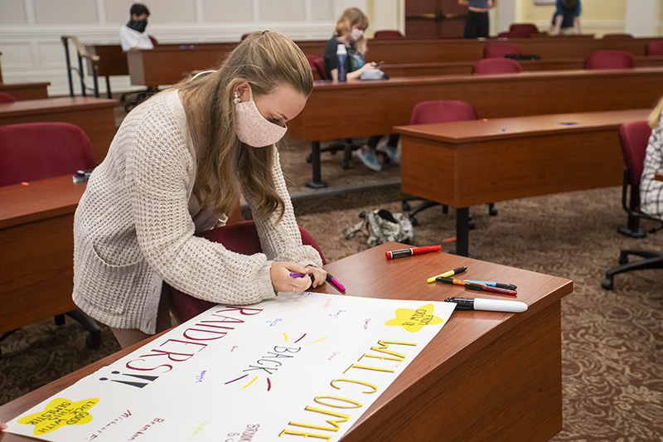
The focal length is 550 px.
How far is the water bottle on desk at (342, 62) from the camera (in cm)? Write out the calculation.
Edge pixels: (341, 43), (341, 81)
Physical size parallel to the image plane ≈ 30.4 cm
Size in pixels = 81 − 43 = 38 px
Distance = focal length × physical size / size in pixels = 550 × 30.4 / 38 = 440.0 cm
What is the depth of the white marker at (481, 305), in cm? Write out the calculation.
Edge pixels: (444, 301), (527, 305)
Physical size parallel to the image plane ≈ 14.6 cm
Size in pixels = √((527 − 444)² + (305 − 301)²) = 83 px
Distance = focal length × physical size / size in pixels = 550 × 14.6 / 83 = 96.7 cm
